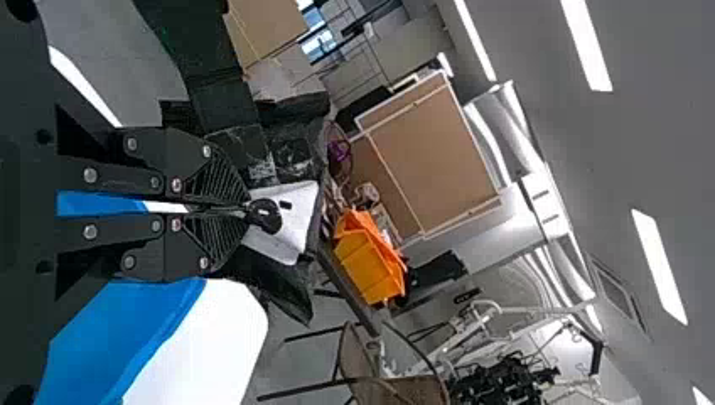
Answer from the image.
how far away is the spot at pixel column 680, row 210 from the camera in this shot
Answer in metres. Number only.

2.491

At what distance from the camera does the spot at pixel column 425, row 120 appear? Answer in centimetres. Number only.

330.8

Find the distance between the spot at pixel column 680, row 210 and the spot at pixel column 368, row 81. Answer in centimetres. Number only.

419.3

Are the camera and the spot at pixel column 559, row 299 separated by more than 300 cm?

yes

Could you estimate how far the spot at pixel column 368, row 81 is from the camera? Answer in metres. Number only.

5.596

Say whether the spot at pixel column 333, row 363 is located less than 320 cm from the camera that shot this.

yes

